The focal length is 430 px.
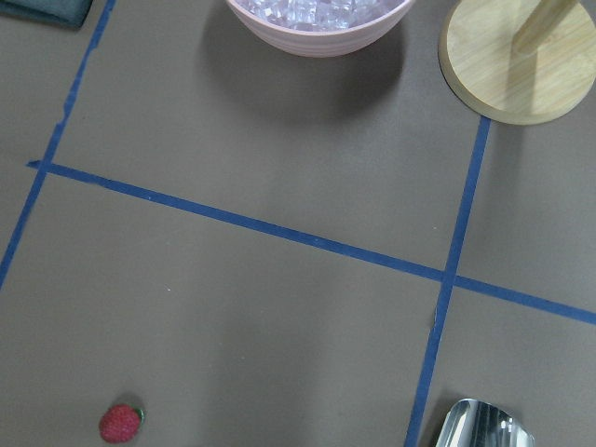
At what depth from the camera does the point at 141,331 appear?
1.295 feet

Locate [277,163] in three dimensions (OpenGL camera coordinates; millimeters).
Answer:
(-21, 57, -417)

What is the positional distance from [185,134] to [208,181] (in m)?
0.05

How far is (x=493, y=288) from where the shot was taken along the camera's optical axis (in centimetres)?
39.0

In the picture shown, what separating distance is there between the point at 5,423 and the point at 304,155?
1.203ft

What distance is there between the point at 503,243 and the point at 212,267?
0.886 feet

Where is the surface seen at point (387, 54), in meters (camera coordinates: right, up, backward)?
(0.090, 0.168, -0.432)

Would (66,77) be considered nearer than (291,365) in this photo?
No

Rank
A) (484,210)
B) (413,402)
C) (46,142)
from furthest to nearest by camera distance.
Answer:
(46,142)
(484,210)
(413,402)

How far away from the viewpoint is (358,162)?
0.41 metres

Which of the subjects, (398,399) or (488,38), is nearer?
(398,399)

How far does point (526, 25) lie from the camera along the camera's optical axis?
0.39m

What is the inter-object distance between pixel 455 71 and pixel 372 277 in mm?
214

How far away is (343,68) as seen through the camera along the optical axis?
0.43 meters

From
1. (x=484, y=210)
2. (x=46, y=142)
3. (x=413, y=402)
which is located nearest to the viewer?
(x=413, y=402)

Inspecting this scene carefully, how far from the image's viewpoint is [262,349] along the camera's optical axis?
0.39 meters

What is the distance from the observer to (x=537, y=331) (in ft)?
1.25

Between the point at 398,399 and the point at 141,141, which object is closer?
the point at 398,399

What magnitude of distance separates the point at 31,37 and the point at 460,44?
44.0 cm

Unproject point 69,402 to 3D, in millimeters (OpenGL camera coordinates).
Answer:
(-206, -163, -386)

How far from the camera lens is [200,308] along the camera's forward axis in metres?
0.40

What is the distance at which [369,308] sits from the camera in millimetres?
391

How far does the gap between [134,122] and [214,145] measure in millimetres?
85
